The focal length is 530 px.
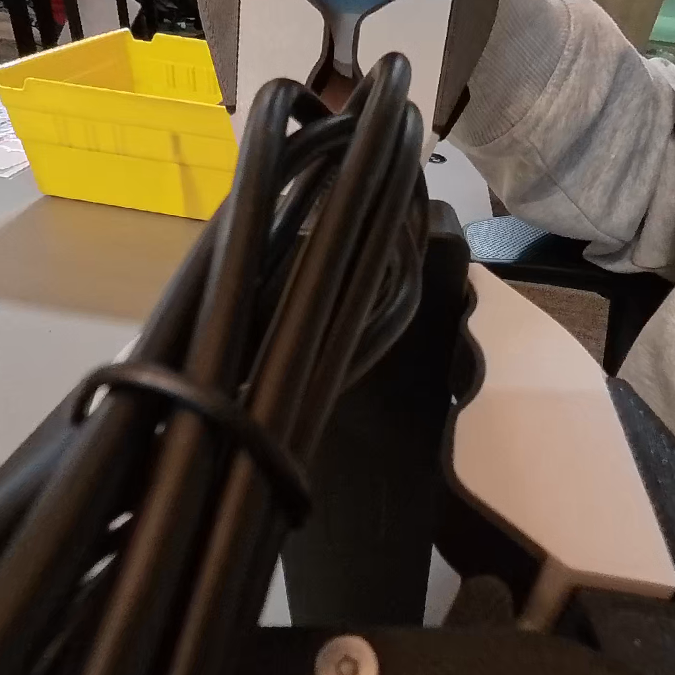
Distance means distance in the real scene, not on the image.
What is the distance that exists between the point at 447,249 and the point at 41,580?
8.7 centimetres

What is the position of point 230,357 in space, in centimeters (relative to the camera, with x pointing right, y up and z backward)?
(-1.1, -0.2, -5.9)

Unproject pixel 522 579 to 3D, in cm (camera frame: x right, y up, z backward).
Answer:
(2.3, -3.0, -6.7)

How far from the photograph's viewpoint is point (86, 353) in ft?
1.046

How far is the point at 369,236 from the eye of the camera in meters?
0.075

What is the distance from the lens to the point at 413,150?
8.4cm

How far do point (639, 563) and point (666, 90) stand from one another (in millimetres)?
342

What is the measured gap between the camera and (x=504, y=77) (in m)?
0.273

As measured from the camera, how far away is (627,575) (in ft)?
0.206

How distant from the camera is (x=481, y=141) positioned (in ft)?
0.998

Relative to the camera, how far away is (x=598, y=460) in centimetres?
7.6

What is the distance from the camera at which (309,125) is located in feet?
0.291

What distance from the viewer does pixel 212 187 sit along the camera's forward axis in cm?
42.3

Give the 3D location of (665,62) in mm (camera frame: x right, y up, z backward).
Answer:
(205, 174, -314)

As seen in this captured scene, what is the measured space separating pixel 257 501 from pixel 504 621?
0.030 m
